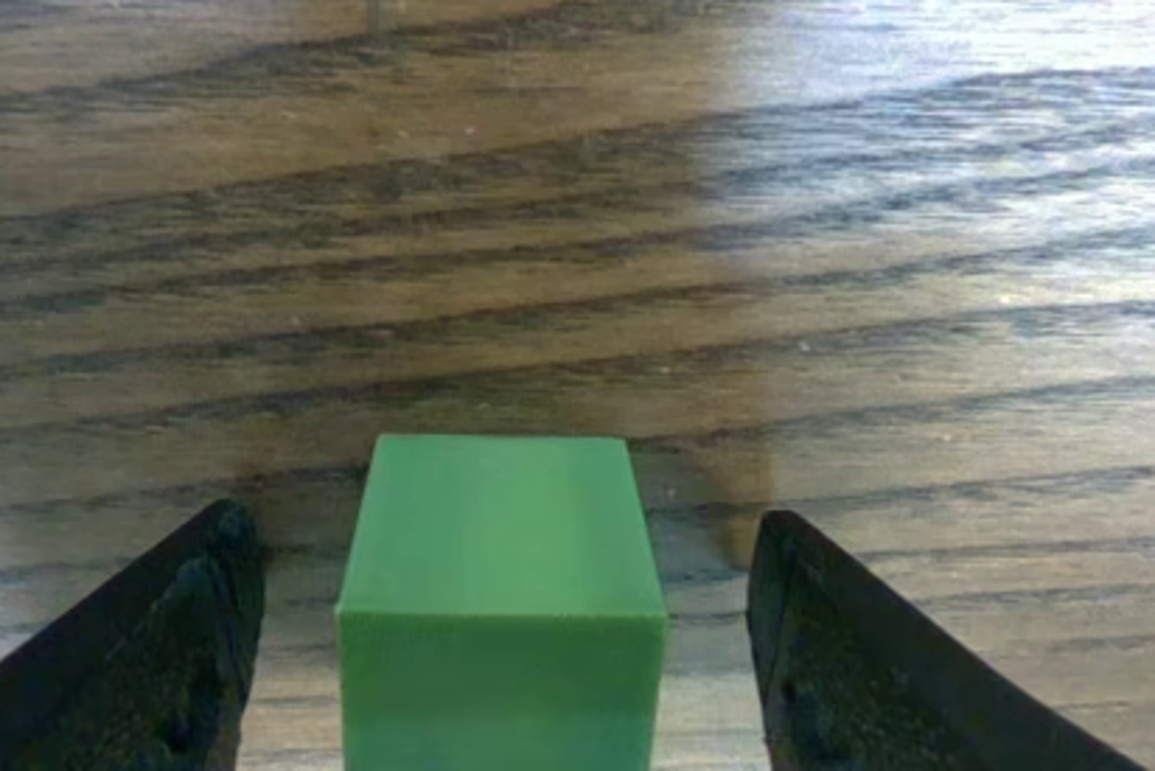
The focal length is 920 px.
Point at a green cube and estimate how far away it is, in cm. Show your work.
Location: (500, 612)
Endpoints: (340, 602), (663, 602)
Apparent size = 663 - 340 = 323 px
Physical size: about 2.5 cm
Distance = focal length * physical size / apparent size = 920 * 2.5 / 323 = 7.1 cm
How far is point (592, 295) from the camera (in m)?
0.091
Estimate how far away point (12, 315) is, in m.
0.091
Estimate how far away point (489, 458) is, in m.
0.091
